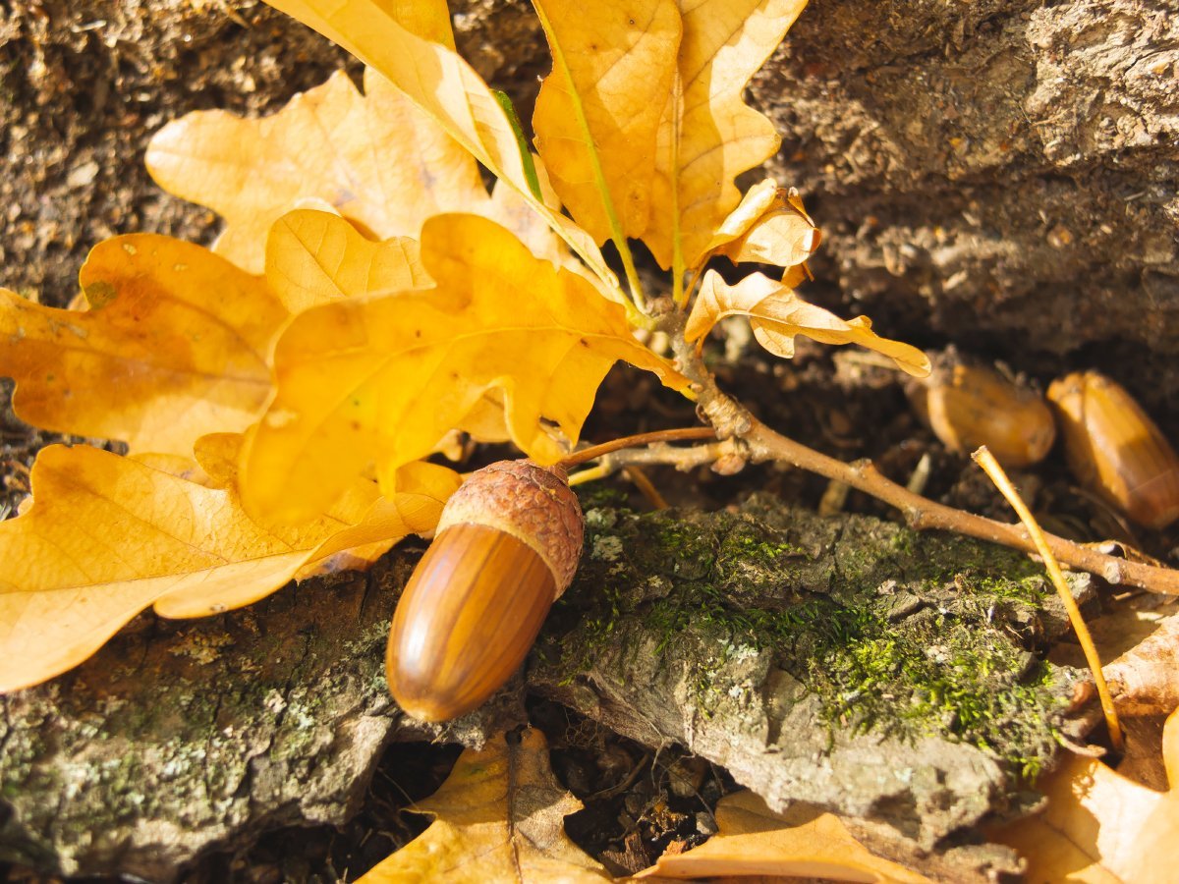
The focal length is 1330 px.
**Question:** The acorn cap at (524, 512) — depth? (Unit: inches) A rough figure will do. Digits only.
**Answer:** 6

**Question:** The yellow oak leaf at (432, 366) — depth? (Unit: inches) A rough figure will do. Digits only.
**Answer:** 6

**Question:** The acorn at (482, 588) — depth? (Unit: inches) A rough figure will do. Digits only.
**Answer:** 6

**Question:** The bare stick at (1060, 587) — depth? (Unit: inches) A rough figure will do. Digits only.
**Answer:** 6

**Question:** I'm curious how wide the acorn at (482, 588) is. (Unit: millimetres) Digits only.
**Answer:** 16

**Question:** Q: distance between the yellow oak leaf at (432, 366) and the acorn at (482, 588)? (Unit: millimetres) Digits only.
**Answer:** 27

